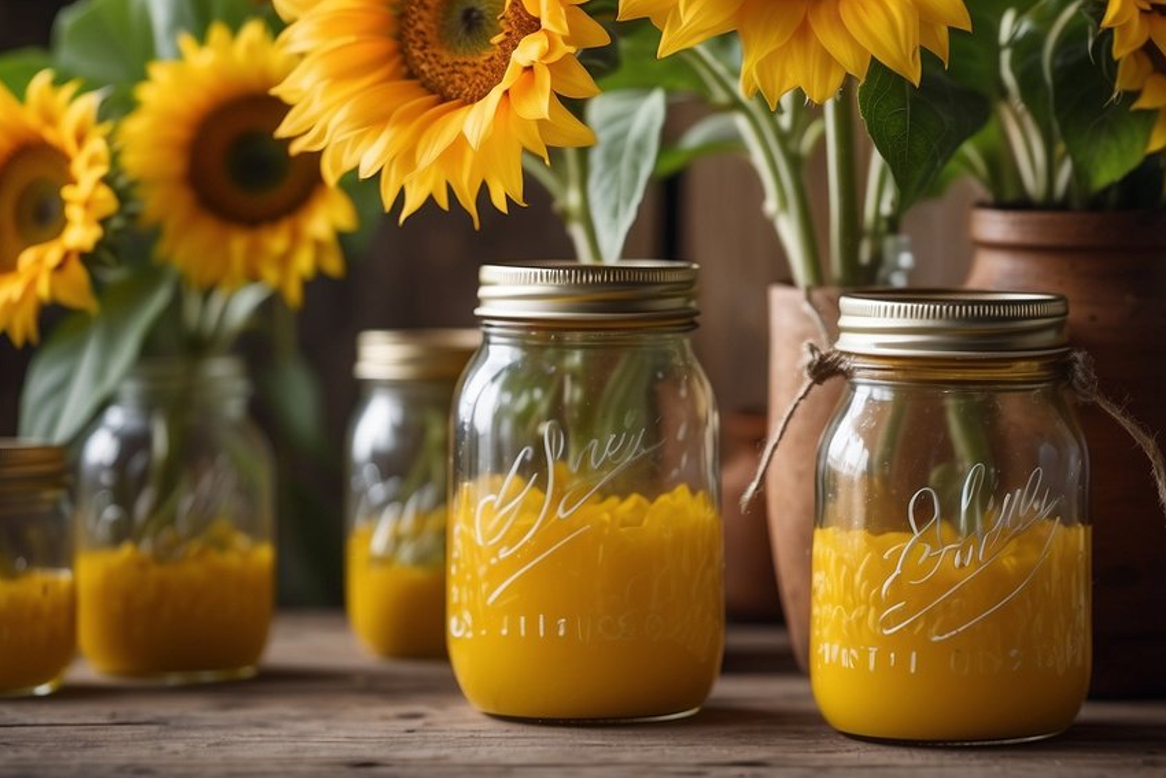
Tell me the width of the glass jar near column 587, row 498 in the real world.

84 mm

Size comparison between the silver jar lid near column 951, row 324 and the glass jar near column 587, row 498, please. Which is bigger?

The glass jar

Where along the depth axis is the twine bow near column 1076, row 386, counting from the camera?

927 mm

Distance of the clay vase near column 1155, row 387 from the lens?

977 mm

